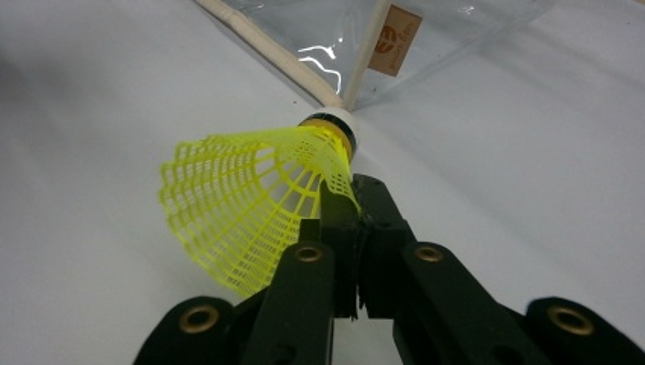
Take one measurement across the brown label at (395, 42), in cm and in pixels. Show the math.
Physical size ≈ 1.6 cm
Opposite edges: (379, 35), (408, 48)
Size in the image = √((408 − 379)² + (48 − 35)²) = 32 px
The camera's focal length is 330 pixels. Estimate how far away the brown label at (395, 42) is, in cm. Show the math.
Depth = focal length × physical size / size in the image = 330 × 1.6 / 32 = 16.5 cm
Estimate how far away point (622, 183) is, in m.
0.172
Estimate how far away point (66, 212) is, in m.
0.138
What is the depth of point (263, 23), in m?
0.230
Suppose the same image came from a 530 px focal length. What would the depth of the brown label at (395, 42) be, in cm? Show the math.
Depth = focal length × physical size / size in the image = 530 × 1.6 / 32 = 26.5 cm
